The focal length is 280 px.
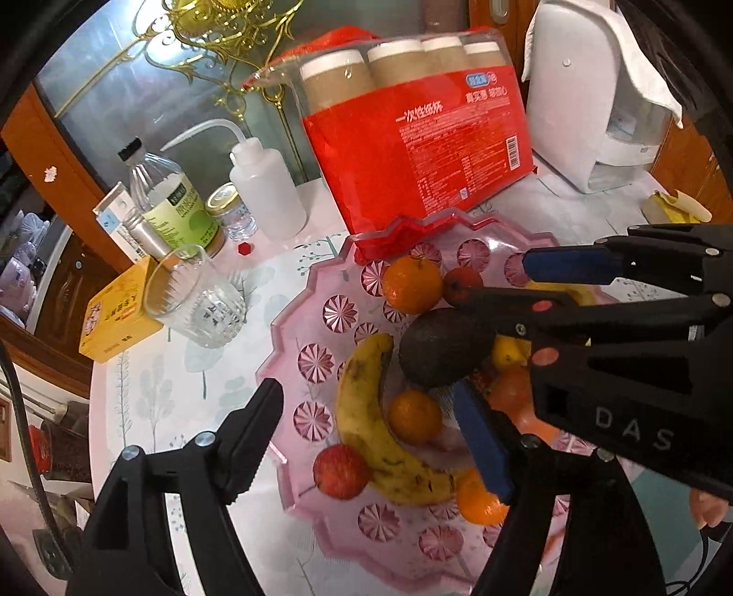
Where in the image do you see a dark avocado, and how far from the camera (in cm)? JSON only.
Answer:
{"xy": [439, 345], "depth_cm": 18.4}

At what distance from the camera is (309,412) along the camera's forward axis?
0.18 m

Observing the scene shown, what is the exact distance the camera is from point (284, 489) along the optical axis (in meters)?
0.14

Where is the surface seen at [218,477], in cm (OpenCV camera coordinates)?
(-4.2, 4.8, 6.2)

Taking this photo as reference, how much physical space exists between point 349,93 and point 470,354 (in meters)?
0.22

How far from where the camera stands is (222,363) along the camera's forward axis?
0.865ft

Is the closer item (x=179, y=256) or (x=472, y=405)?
(x=472, y=405)

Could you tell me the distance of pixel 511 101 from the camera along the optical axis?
0.22 meters

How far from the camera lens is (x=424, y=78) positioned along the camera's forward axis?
178mm

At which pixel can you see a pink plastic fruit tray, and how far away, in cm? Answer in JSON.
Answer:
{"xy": [293, 361], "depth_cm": 19.2}

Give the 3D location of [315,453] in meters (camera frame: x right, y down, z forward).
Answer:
(-0.032, 0.094, 0.168)

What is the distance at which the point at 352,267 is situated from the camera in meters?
0.22

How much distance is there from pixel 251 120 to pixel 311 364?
0.35m

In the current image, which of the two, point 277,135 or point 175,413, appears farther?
point 277,135

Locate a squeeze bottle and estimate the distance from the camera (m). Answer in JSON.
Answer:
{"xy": [270, 188], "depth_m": 0.269}

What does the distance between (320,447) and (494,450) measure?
0.431 feet

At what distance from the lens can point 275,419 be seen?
0.331 feet

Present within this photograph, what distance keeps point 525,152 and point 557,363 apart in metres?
0.34

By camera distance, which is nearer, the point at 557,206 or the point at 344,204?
the point at 344,204

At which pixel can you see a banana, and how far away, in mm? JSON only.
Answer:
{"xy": [366, 431], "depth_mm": 165}

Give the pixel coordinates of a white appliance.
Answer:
[591,92]

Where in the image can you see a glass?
(197, 298)

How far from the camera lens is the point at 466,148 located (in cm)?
23.1
